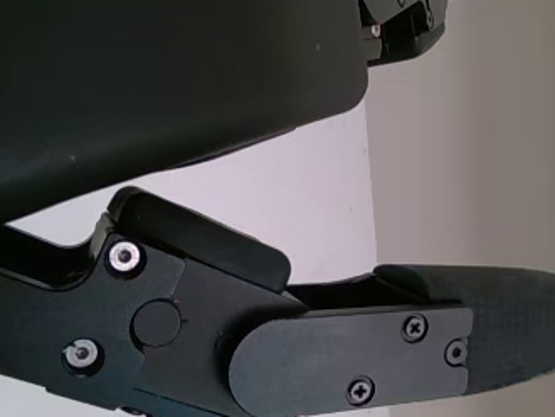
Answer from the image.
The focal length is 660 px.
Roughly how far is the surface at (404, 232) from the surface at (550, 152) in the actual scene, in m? About 0.140 m apart.
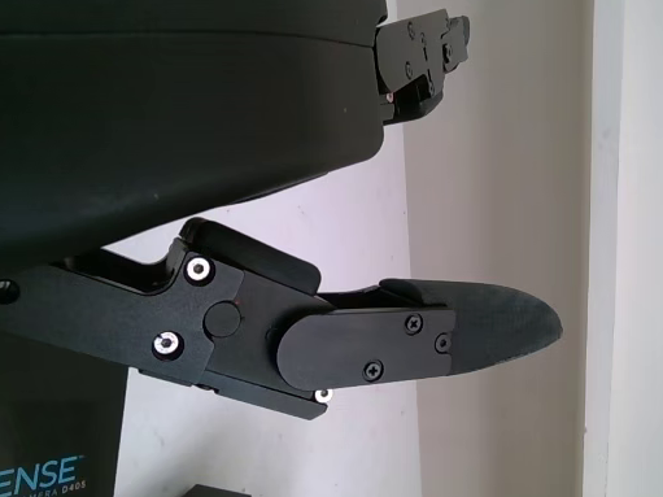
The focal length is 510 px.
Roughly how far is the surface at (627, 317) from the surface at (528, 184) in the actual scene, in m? About 0.167 m apart.
